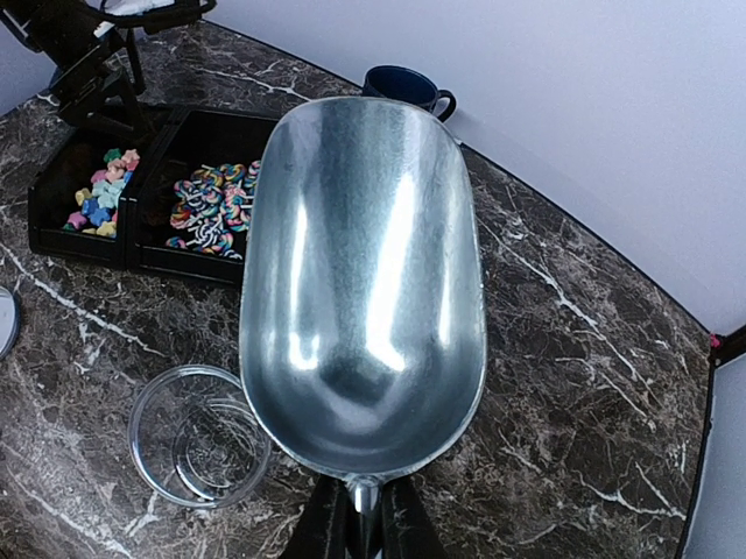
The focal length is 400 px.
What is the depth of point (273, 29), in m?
0.604
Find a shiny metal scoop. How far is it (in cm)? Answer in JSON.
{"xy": [364, 346], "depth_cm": 10.4}
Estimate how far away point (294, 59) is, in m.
0.589
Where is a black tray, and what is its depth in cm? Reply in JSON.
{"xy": [78, 157], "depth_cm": 34.1}
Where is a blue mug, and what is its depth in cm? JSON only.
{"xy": [392, 82], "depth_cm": 45.7}
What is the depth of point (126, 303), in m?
0.325
